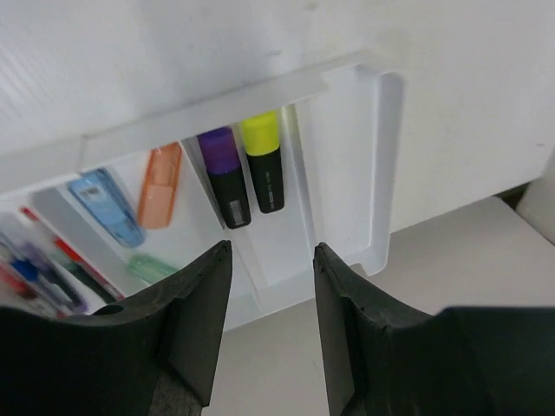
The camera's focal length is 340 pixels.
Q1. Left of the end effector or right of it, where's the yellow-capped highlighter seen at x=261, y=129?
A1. left

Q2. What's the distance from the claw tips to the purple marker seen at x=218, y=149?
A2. 4.9 inches

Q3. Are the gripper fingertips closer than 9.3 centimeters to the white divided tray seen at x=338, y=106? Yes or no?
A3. no

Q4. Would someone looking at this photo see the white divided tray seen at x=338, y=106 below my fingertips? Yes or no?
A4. no

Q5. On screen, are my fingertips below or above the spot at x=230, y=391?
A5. above

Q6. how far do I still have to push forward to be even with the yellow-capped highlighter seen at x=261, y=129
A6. 4.8 inches

